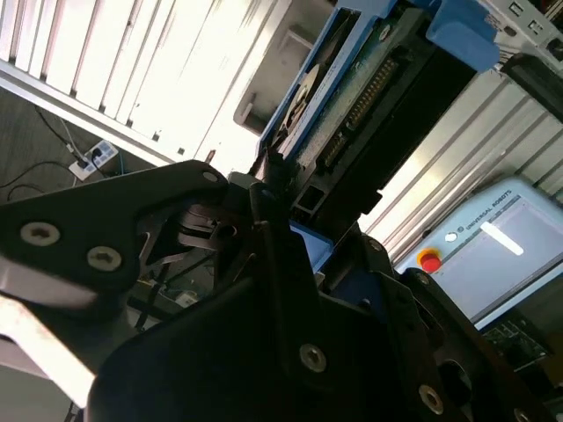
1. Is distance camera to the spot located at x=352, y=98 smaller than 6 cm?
No
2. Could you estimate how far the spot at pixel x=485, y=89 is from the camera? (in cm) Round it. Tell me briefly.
45 cm from the camera.
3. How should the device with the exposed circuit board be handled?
Hold it gently by its outer frame and avoid touching the exposed electronics.
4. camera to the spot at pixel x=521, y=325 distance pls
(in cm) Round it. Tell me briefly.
Maybe 181 cm.
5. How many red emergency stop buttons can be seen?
There is one red button in view.
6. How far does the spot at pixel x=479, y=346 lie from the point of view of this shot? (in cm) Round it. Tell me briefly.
About 10 cm from the camera.
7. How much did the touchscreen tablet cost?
Can't tell from the photo.
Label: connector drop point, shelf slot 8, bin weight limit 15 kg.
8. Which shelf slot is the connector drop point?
Shelf slot 8.
